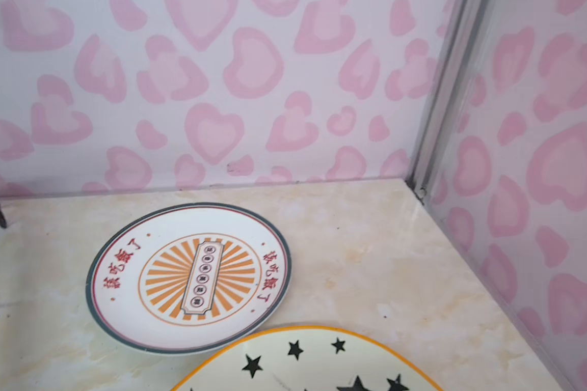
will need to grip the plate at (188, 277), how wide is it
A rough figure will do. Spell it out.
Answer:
One hundred seventy-four millimetres
